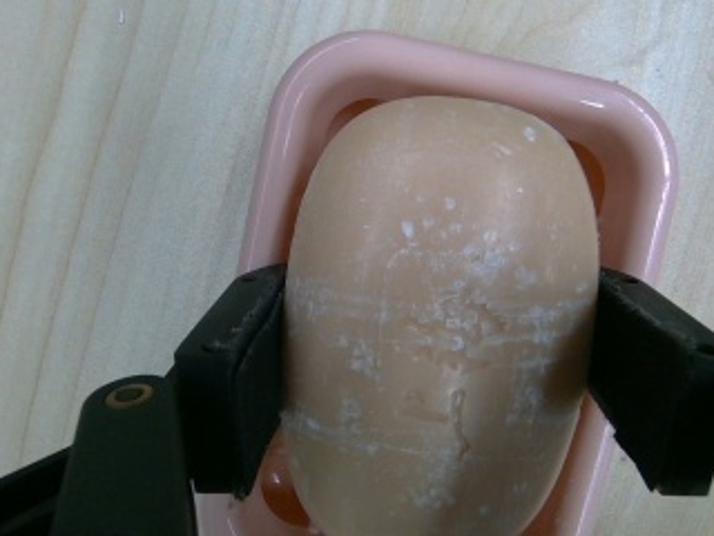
**Estimate how far from the lens the point at (367,324) is. Report lengths in inches. Return JSON.**
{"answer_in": 2.9}

**Camera-to-point at (253,56) range in inches? Return JSON.**
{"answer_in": 5.0}

**Find a pink soap dish and give the pixel. Return JSON.**
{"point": [641, 144]}

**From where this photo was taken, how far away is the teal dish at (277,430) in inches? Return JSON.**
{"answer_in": null}

